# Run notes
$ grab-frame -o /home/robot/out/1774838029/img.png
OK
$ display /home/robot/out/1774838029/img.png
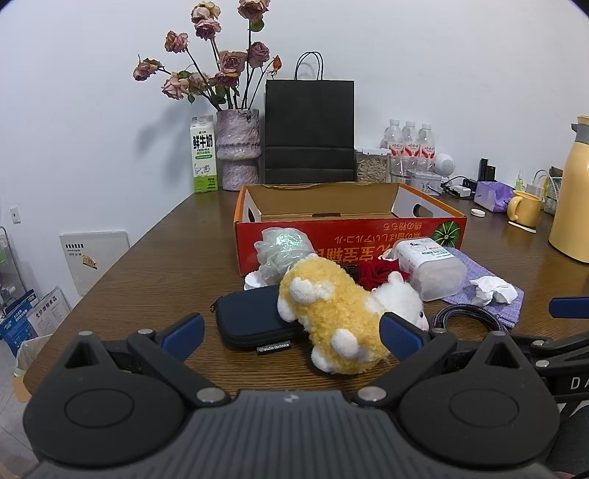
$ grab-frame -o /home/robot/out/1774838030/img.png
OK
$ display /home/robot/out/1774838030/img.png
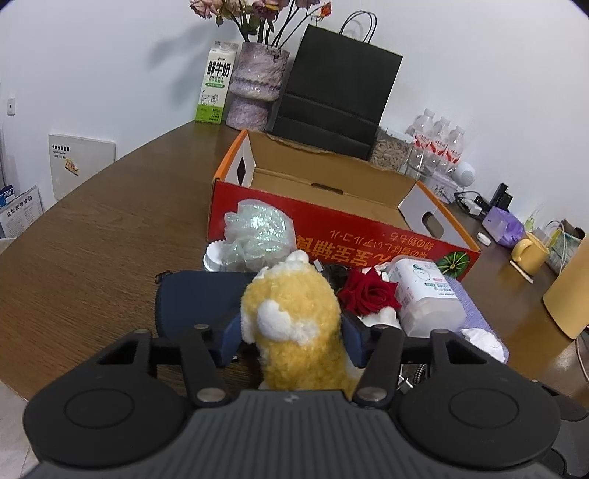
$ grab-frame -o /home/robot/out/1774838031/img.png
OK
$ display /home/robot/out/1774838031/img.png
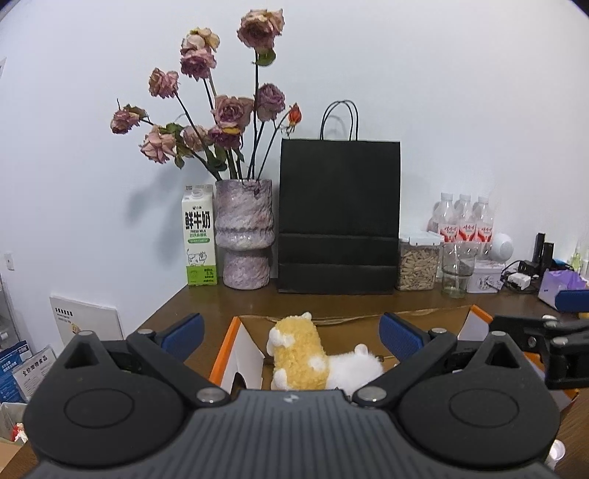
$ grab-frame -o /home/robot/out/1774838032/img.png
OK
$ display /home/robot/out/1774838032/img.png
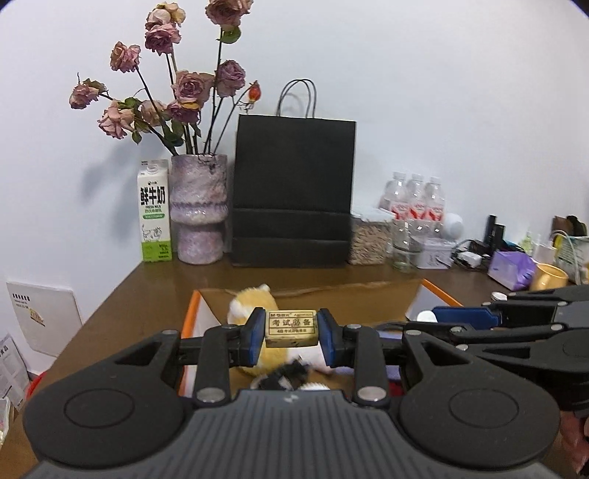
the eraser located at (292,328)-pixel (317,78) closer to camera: eraser located at (292,328)
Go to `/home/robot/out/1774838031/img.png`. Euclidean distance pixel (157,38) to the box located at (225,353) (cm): 88.7
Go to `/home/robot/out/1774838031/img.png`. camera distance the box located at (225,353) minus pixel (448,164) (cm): -37.0
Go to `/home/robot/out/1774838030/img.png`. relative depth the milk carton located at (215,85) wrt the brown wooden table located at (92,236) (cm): 38.4
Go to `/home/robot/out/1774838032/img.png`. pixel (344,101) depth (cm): 62.4
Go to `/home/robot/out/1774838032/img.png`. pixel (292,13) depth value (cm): 53.0
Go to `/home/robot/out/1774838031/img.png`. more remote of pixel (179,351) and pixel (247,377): pixel (247,377)
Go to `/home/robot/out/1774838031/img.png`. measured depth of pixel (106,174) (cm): 69.1
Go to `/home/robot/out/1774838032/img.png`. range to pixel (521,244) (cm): 78.1
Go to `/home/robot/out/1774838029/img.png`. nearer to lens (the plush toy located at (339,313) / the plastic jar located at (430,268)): plush toy
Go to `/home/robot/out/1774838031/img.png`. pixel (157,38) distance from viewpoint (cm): 58.4
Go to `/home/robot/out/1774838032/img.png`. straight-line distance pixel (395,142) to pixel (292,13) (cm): 45.5
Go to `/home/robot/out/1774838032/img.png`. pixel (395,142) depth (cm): 66.8
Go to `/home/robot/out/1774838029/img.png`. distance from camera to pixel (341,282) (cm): 20.4
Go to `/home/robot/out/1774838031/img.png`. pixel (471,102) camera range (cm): 56.9
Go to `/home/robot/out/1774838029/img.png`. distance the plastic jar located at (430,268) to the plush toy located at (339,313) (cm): 15.0
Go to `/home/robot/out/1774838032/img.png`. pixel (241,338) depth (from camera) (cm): 10.5
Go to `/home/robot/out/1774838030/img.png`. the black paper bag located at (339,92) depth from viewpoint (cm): 60.5
